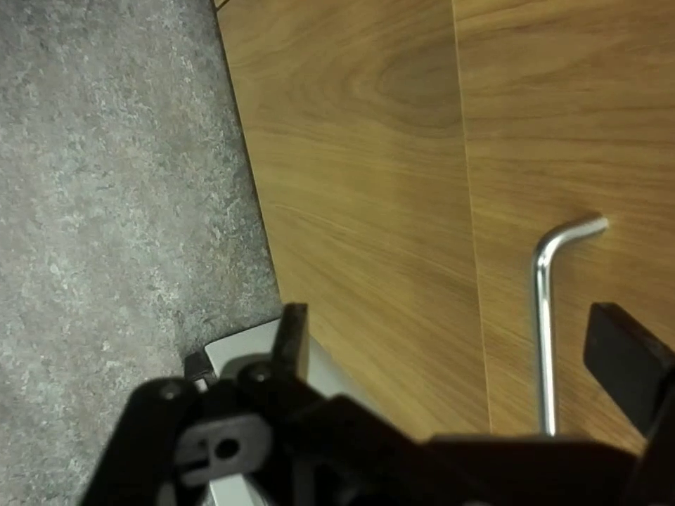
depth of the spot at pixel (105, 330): 857 millimetres
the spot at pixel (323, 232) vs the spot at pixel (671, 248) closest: the spot at pixel (671, 248)
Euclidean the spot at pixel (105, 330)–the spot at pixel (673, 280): 857 millimetres
